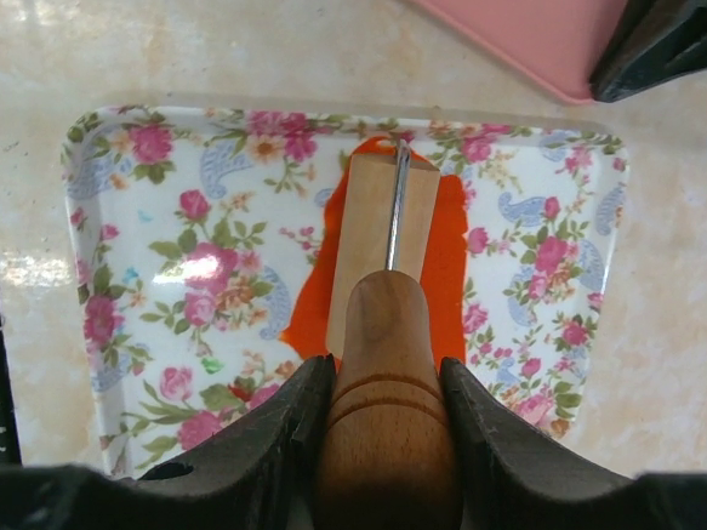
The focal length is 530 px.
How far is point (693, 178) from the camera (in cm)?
36.5
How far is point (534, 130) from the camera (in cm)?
29.6
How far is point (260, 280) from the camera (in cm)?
26.2
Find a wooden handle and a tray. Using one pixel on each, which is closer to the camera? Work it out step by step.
Wooden handle: pixel (387, 488), depth ≈ 9.1 cm
Tray: pixel (198, 184), depth ≈ 23.6 cm
Depths: 9.1 < 23.6
Closer to the camera: wooden handle
